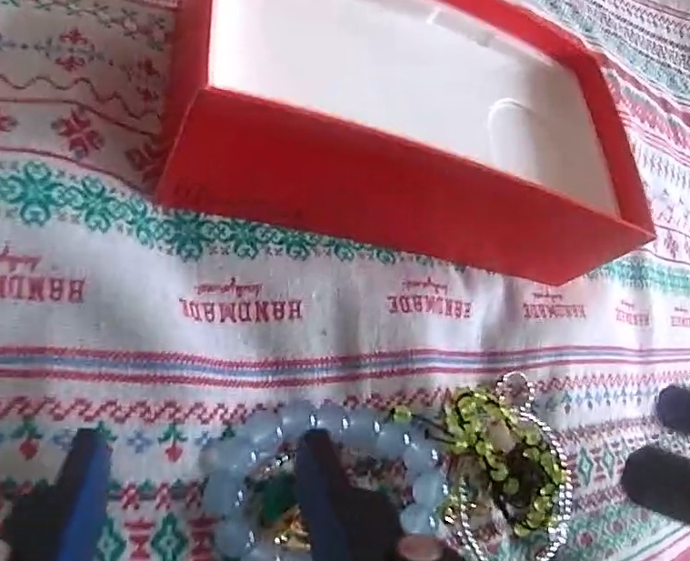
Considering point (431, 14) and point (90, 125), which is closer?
point (90, 125)

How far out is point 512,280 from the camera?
228mm

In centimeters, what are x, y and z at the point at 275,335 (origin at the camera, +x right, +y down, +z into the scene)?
(-2.1, 1.7, 16.9)

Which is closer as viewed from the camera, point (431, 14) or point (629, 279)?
point (431, 14)

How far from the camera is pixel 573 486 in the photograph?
0.692ft

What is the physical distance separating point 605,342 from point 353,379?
144 millimetres

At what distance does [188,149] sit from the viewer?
138 mm

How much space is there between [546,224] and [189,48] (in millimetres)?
128

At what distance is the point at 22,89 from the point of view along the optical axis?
0.458ft

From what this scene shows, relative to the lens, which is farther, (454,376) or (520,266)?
(520,266)

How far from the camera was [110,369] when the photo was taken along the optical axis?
13.5 centimetres

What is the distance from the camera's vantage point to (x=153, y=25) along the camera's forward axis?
0.177 metres

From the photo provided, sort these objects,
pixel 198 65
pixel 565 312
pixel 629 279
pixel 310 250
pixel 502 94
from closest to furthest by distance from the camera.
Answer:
pixel 198 65 → pixel 310 250 → pixel 502 94 → pixel 565 312 → pixel 629 279

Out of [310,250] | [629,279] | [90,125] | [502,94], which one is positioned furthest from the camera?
[629,279]

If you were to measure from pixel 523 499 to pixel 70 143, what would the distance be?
19.1 centimetres

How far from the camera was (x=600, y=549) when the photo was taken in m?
0.199

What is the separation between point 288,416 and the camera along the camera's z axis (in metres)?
0.162

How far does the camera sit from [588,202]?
21.4 cm

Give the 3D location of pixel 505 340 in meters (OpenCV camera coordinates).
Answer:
(0.065, 0.023, 0.218)

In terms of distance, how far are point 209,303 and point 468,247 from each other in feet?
0.312

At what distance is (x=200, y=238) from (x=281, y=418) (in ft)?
0.196

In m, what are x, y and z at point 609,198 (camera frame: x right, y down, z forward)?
(0.113, -0.034, 0.215)
